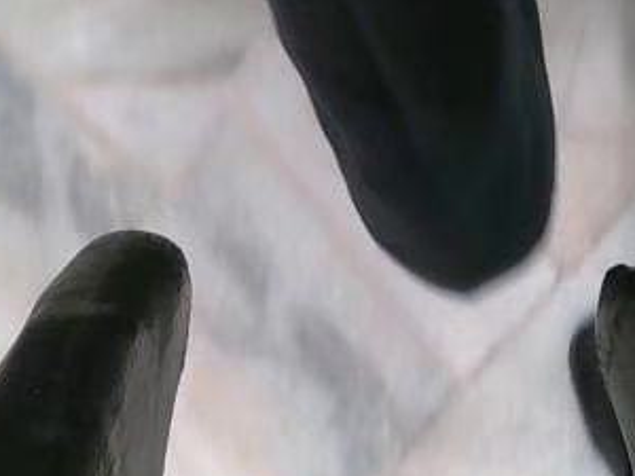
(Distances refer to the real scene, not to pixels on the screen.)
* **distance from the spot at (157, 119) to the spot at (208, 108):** 46mm
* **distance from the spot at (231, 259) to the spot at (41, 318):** 625mm
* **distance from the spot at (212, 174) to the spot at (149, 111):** 79mm
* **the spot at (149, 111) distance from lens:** 721mm
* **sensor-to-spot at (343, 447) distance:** 677mm
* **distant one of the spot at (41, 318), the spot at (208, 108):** The spot at (208, 108)
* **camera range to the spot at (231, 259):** 701mm
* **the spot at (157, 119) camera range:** 720mm
